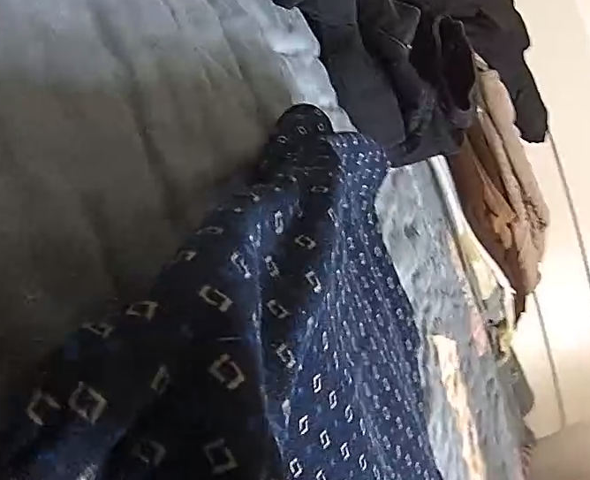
In this image, the depth of the point at column 98, row 25 is roughly 18 centimetres.
Looking at the point at column 546, row 405 and the point at column 524, row 63, the one further back is the point at column 546, row 405.
The camera is separated from the point at column 461, row 342 by 88 centimetres.
The point at column 201, row 88 and the point at column 461, row 342 are 72 centimetres apart.
The camera depth at the point at column 169, row 394 is 10 centimetres.
Relative to the camera, the point at column 160, row 26 sits at a depth of 22 centimetres.
The point at column 201, row 88 appears at a camera distance of 24 centimetres.
